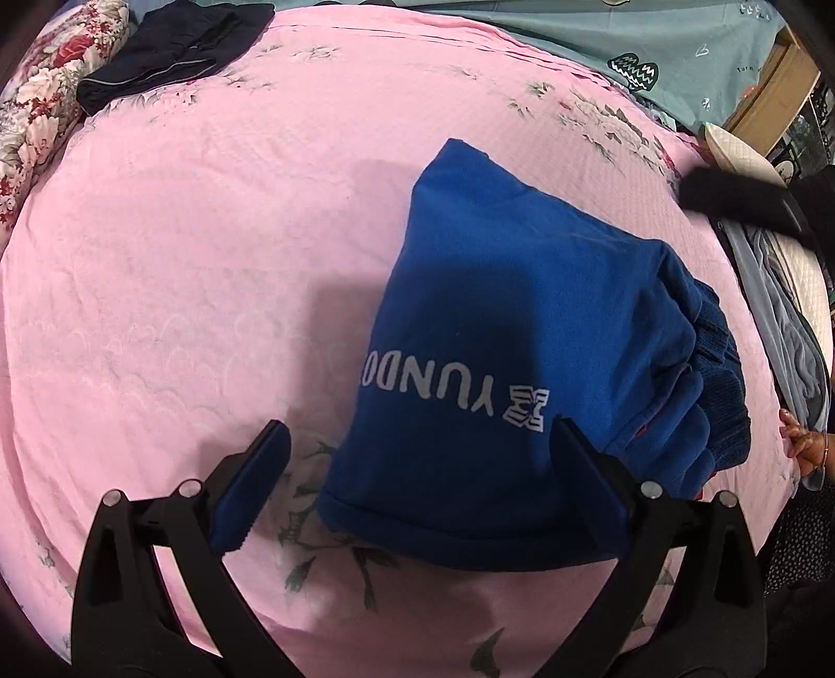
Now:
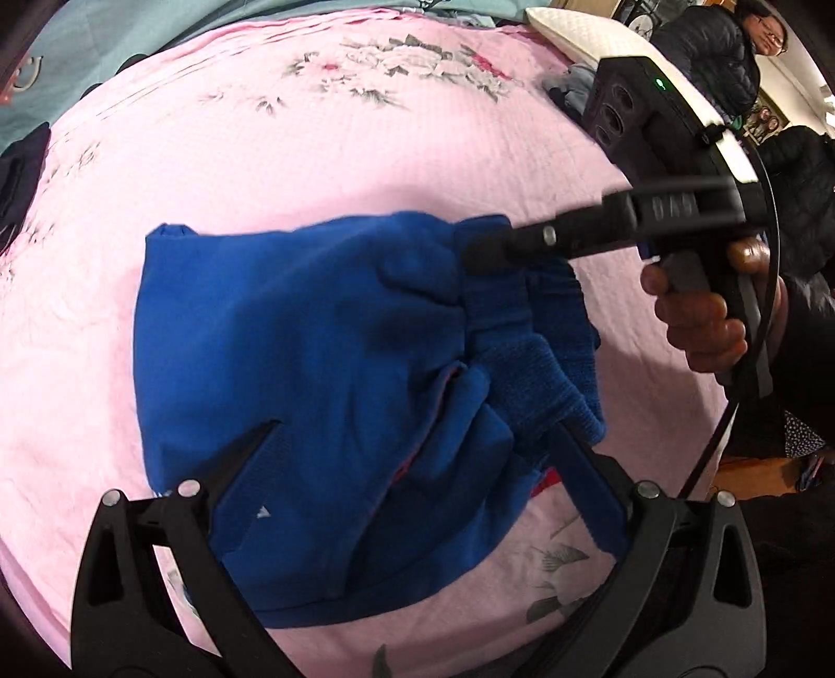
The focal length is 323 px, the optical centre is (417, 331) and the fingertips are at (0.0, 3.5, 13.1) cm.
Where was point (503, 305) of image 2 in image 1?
[712, 344]
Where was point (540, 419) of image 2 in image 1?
[726, 426]
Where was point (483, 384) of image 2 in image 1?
[701, 385]
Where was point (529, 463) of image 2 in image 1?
[713, 456]
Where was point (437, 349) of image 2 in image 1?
[674, 349]
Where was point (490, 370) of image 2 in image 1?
[704, 379]
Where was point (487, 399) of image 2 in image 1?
[698, 399]
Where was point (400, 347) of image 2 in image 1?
[650, 337]
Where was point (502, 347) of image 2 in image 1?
[710, 369]
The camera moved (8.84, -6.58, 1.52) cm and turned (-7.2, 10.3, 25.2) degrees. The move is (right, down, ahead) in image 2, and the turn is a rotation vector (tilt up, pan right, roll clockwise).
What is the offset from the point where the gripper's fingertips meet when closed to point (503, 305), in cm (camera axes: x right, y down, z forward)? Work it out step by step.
Same point in image 1: (712, 344)
Lens distortion: too large to triangulate
Depth by eye: about 13.3 cm
Right of the camera = (x - centre x) * depth / focal length = (503 - 417) * 13.3 / 323 = 3.5 cm
Down from the camera = (y - centre y) * depth / focal length = (305 - 331) * 13.3 / 323 = -1.1 cm
Offset = (right, down, depth) - fingertips = (3.5, -1.1, 13.3) - (0.0, 3.5, 13.1) = (3.5, -4.6, 0.2) cm
Between the fingers? no
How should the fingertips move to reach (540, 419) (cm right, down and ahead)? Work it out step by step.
Same point in image 1: (726, 426)
Lens distortion: too large to triangulate
Depth by eye: about 11.4 cm
Right of the camera: about 4.7 cm
Down from the camera: about 3.4 cm
Offset = (right, down, depth) - fingertips = (4.7, 3.4, 11.4) - (0.0, 3.5, 13.1) = (4.7, -0.1, -1.7) cm
Between the fingers? maybe
